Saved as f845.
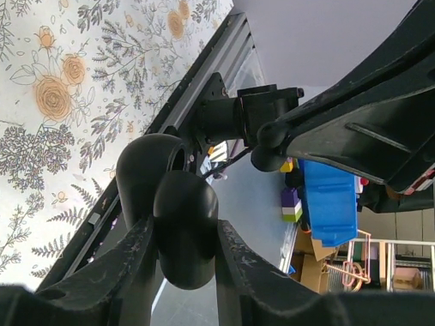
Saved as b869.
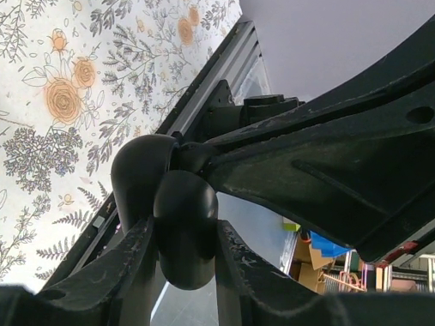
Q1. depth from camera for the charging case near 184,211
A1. 4.9 in.

